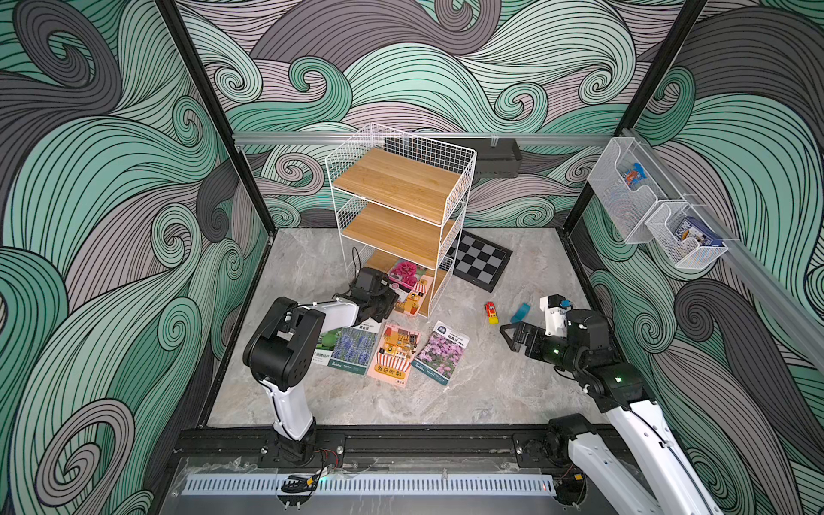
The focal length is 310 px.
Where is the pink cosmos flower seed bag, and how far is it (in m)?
(440, 355), 0.902 m
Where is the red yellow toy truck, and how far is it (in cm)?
(490, 307), 97.8 cm
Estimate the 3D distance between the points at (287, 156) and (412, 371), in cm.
79.1
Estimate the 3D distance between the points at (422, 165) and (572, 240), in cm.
79.3
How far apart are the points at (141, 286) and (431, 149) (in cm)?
72.2
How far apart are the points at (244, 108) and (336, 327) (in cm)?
72.9
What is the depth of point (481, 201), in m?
1.20
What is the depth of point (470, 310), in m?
1.01
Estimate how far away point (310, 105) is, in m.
0.93
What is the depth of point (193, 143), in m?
0.83
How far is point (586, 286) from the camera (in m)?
1.12
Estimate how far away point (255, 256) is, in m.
1.17
